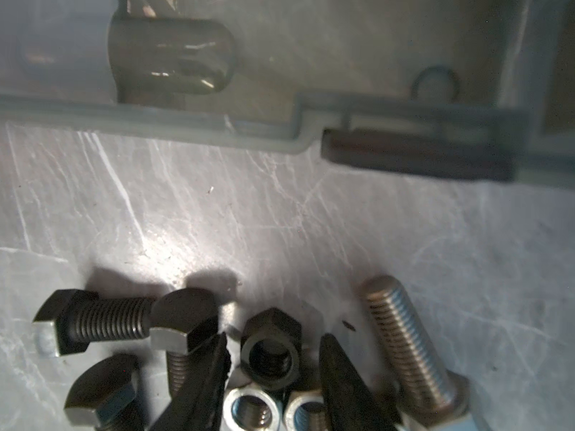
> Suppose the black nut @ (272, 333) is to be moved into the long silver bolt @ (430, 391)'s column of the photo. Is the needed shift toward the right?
Yes.
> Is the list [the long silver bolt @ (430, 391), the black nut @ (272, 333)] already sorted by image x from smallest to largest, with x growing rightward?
No.
